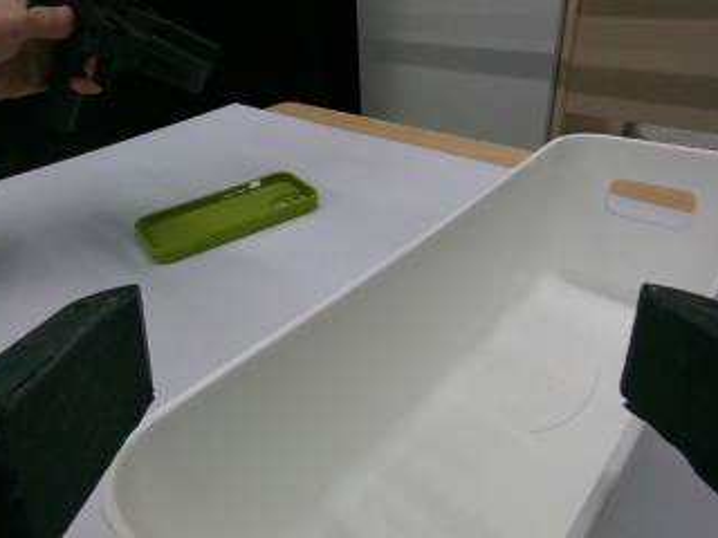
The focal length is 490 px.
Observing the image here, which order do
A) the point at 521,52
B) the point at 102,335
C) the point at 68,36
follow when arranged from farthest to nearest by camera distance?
the point at 521,52
the point at 68,36
the point at 102,335

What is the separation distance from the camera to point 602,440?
21.9 cm

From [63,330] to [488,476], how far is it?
0.188 metres

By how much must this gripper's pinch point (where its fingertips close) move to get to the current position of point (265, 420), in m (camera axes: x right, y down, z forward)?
(-0.035, 0.044, 0.048)

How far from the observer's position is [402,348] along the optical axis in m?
0.212

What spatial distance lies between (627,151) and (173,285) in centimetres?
29.8

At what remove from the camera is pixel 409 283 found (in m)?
0.198

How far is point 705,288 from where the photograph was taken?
259mm

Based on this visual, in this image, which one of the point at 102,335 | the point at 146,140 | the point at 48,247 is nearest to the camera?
the point at 102,335

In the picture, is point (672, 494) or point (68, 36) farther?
point (68, 36)

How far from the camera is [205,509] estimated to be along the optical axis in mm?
152

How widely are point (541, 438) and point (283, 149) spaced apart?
1.438 feet

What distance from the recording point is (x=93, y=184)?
527 millimetres

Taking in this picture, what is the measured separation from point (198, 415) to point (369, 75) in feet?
5.909

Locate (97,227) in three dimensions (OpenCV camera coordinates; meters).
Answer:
(-0.240, -0.038, 0.436)

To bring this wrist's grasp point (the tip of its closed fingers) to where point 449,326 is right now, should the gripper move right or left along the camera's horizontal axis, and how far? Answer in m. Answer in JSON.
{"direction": "right", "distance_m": 0.040}

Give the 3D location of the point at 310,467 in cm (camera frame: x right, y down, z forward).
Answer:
(-1.9, 7.7, 18.9)

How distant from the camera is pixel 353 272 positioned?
345 millimetres

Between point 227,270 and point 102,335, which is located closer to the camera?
point 102,335

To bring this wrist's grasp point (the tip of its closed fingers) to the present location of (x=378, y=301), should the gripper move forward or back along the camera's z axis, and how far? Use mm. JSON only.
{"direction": "forward", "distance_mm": 73}

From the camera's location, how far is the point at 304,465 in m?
0.185

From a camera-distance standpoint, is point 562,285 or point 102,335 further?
point 562,285

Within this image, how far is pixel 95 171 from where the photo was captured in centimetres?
55.7

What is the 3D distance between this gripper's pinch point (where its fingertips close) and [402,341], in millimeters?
101

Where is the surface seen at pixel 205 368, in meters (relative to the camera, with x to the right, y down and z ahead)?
(-0.088, 0.057, 0.276)

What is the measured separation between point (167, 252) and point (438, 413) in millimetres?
244

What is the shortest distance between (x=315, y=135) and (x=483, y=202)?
1.342ft
